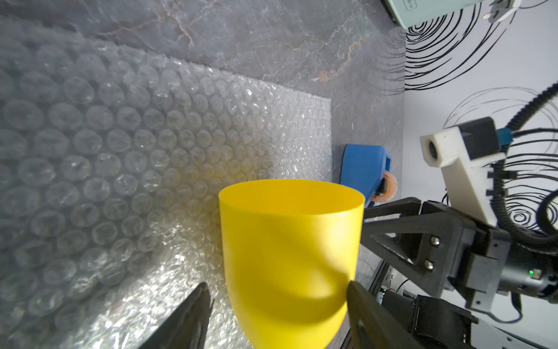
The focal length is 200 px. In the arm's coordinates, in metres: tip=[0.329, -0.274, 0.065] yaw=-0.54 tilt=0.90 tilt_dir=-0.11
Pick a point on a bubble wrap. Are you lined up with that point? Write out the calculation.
Bubble wrap: pixel (130, 130)
Going straight down, the gripper lands at: (277, 286)
Offset right in the picture ≈ -0.041 m
Offset up in the picture ≈ 0.071 m
Picture right, in the arm's axes = (cos(yaw), sin(yaw)) = (cos(-0.54), sin(-0.54)) = (0.858, -0.514)
Picture up, in the arm's axes = (-sin(yaw), cos(yaw)) = (0.514, 0.858)
Move = offset right × picture right + offset up × picture up = -0.041 × (0.858, -0.514) + 0.071 × (0.514, 0.858) = (0.001, 0.082) m
Target = tip + move = (0.329, -0.274) + (0.001, 0.082) = (0.330, -0.192) m
Distance to move = √(0.001² + 0.082²) = 0.082 m
Lined up (within 0.02 m)? 0.082 ≥ 0.02, so no
